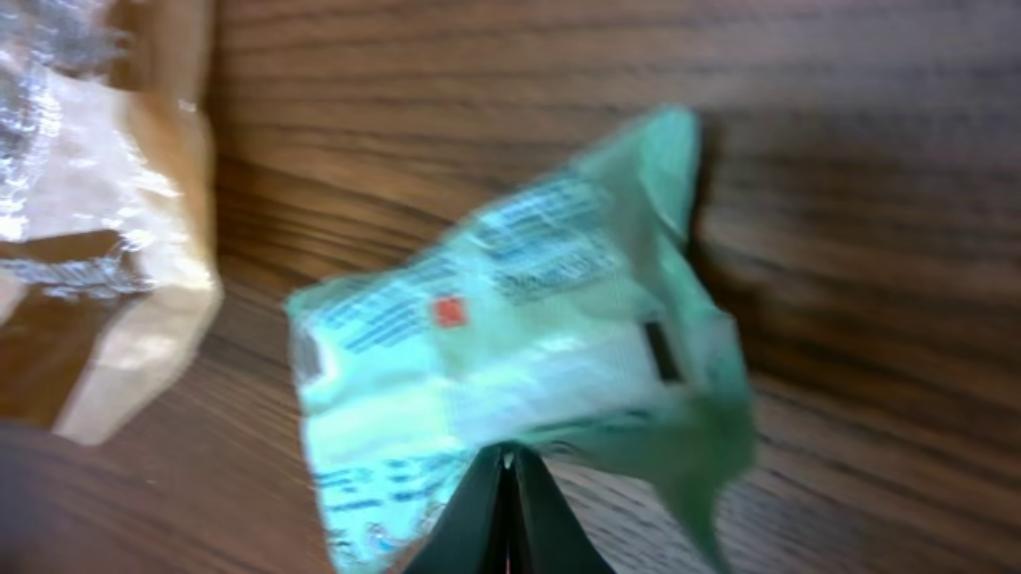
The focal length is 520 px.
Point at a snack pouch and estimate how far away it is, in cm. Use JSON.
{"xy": [544, 337], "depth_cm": 8.9}
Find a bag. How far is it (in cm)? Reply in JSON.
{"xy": [107, 276], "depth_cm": 15.8}
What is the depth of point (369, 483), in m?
0.110
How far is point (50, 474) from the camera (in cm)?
28.8
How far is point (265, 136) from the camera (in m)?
0.159
